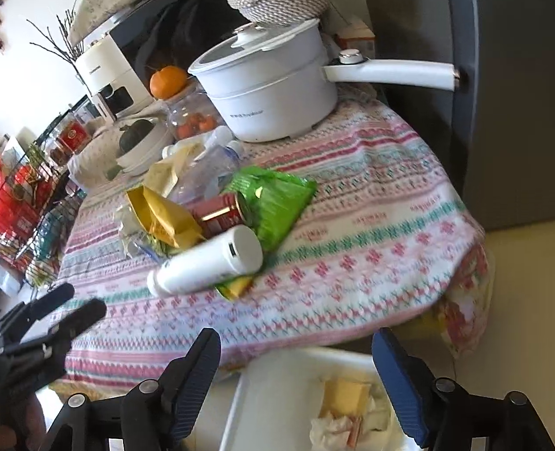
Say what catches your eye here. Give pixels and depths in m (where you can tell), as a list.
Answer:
- dark cabinet (537,106)
- wire rack (22,207)
- white pot (268,97): 0.381 m
- pale wrapper (345,393): 0.419 m
- red can (221,213): 0.315 m
- crumpled tissue (328,430): 0.368 m

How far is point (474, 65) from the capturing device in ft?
0.779

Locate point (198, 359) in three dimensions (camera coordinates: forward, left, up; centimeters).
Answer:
(9.4, 3.2, -5.1)

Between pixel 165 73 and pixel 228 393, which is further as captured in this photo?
pixel 228 393

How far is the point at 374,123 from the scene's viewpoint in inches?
15.67

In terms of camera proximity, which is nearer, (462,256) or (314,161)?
(462,256)

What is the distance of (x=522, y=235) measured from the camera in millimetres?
473

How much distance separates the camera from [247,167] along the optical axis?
44.7 cm

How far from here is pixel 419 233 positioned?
0.845 feet

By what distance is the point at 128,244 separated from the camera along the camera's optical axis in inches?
15.73

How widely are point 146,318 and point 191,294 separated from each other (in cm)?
8.5

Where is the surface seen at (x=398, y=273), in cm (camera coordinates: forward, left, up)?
(24.0, -11.6, -4.5)

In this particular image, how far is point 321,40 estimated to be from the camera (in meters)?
0.369

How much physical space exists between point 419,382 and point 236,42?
497mm

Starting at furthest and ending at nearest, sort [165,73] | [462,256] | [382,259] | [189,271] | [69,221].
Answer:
[69,221] > [165,73] > [189,271] > [382,259] > [462,256]

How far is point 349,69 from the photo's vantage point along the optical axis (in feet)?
1.153

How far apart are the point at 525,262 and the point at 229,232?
25.76 inches

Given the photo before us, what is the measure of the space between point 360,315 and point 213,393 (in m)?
0.485
